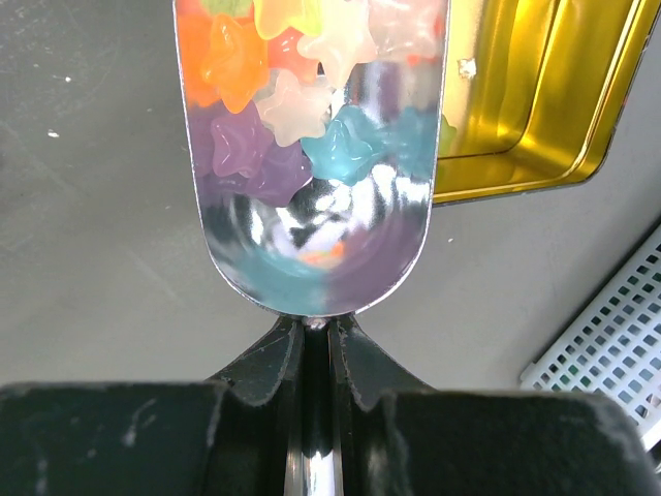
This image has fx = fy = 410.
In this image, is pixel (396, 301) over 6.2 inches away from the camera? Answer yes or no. Yes.
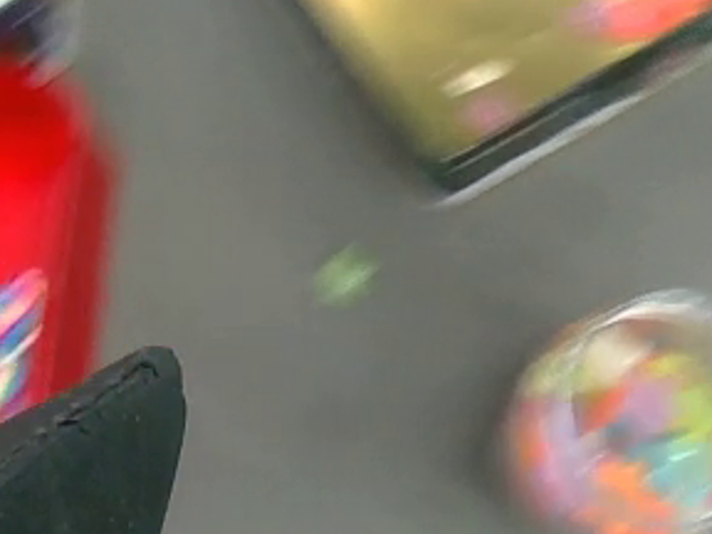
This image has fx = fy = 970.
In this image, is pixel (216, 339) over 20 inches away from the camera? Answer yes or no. No.
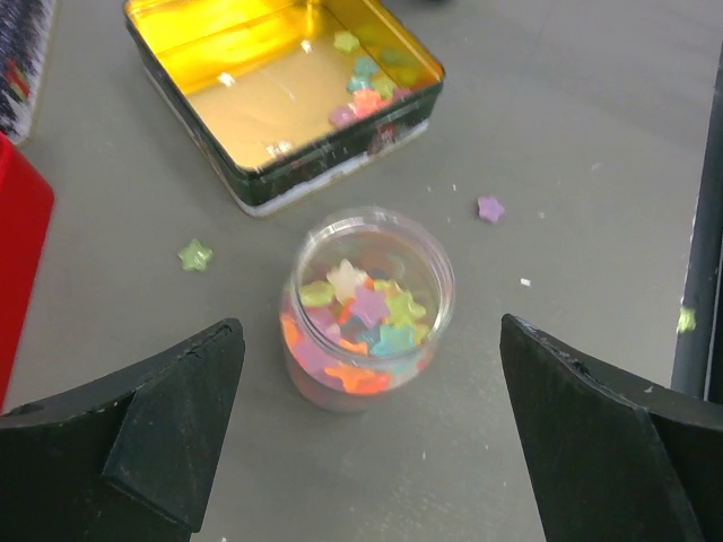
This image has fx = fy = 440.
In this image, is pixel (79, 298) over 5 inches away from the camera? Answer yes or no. Yes.
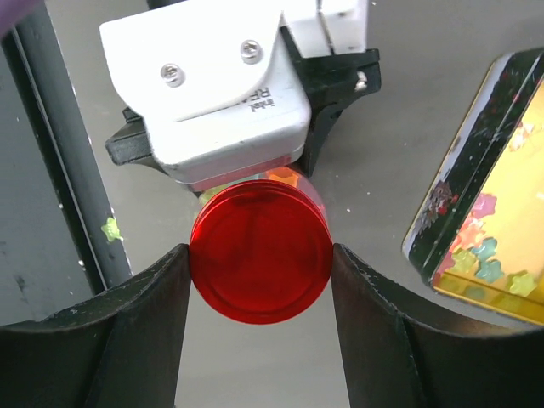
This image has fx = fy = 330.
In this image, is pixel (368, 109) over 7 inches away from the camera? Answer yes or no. Yes.
